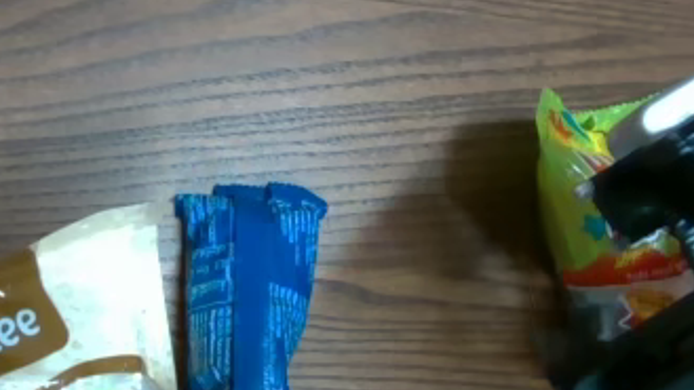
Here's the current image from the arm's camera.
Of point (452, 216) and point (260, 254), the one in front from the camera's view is point (260, 254).
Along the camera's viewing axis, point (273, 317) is 24 cm out.
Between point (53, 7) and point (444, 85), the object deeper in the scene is point (444, 85).
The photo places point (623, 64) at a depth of 37 cm.
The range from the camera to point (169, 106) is 28 cm.
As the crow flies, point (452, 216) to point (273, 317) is 11 cm.
